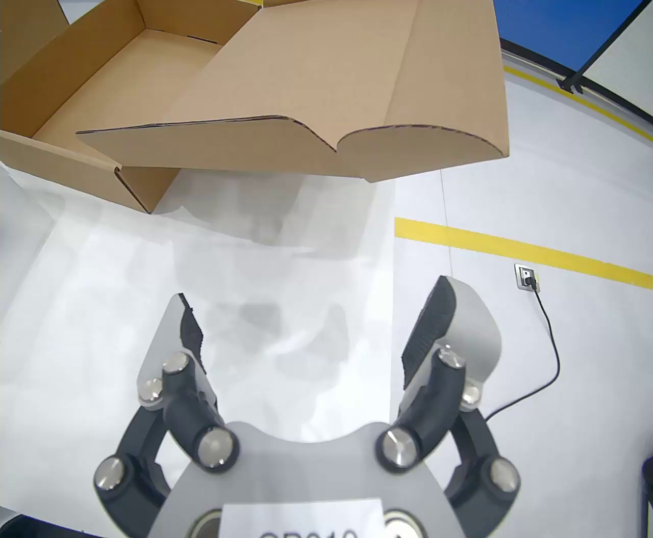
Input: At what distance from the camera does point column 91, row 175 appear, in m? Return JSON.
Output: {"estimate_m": 0.220}
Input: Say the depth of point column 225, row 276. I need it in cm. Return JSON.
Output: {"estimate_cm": 24.7}
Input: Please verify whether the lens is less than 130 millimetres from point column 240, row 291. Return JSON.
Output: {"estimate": false}
